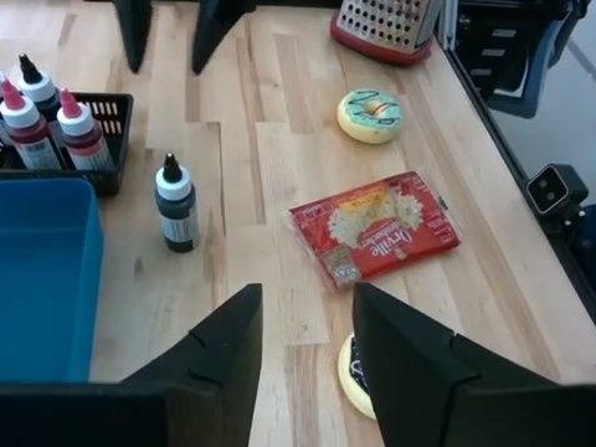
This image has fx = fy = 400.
Which direction, right or left, should a viewer glance to move from the small dark bottle located at 175,191 over to the grater located at 383,29 in this picture?
right
A bar sliding in from the right side of the image would reach which one last, the grater located at 383,29 or the small dark bottle located at 175,191?
the small dark bottle
If a radar at the camera scanned the scene, which of the small dark bottle located at 175,191 or the grater located at 383,29 would give the shorter echo delay?
the small dark bottle
